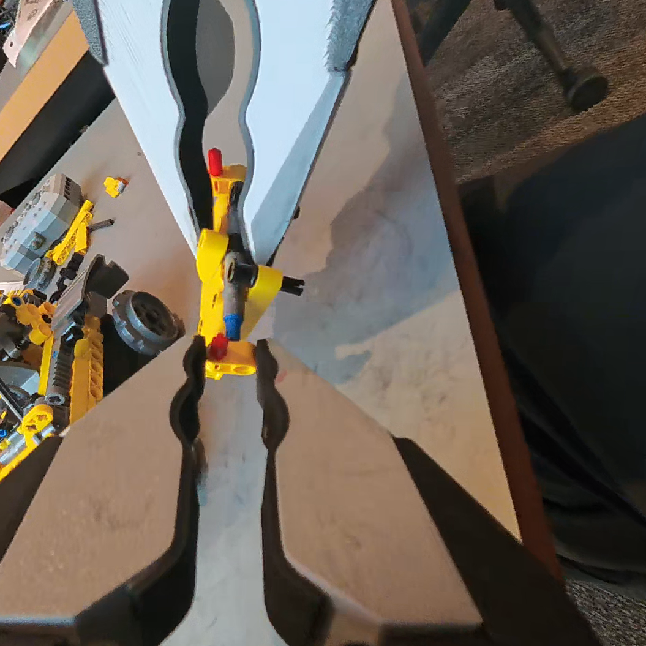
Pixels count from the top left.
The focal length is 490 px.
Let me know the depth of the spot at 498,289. The camera is separated from the spot at 498,289 by 11.6 inches.
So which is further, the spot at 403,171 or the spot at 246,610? Measured from the camera, the farther of the spot at 403,171 and the spot at 246,610 is the spot at 403,171.
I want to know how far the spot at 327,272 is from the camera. The depth of the spot at 327,272 is 8.4 inches.
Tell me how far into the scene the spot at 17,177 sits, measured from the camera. In camera coordinates, the spot at 17,177 has a depth of 26.5 inches.
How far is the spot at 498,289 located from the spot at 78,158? From the spot at 498,289 to the spot at 78,158 it is 19.4 inches.
